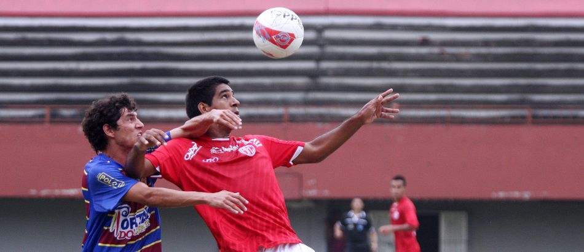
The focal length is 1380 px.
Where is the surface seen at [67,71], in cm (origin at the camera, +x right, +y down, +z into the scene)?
(-445, -108, 2725)

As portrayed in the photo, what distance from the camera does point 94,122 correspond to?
8.90m

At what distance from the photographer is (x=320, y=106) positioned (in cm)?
2514

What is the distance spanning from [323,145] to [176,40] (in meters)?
17.8

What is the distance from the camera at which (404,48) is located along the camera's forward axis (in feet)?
87.8

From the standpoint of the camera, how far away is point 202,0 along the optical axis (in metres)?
27.1

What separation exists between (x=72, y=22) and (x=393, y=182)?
9.56m

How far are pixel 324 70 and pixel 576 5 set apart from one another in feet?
16.7

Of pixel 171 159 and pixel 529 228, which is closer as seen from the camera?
pixel 171 159

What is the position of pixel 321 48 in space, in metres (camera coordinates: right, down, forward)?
(0.58, -1.50, 26.58)

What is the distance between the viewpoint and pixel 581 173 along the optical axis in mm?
23859

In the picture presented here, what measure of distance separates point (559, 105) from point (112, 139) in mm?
18335

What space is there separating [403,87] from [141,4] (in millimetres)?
5405

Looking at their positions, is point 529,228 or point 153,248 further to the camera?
point 529,228

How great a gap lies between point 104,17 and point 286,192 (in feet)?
18.9

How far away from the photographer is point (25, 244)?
2550cm

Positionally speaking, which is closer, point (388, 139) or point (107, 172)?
point (107, 172)

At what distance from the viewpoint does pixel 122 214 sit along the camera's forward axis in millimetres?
8695

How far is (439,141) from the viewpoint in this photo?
2433cm

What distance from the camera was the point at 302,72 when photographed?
2677 cm

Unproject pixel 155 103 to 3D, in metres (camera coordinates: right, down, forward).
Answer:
(-2.67, -0.44, 26.95)
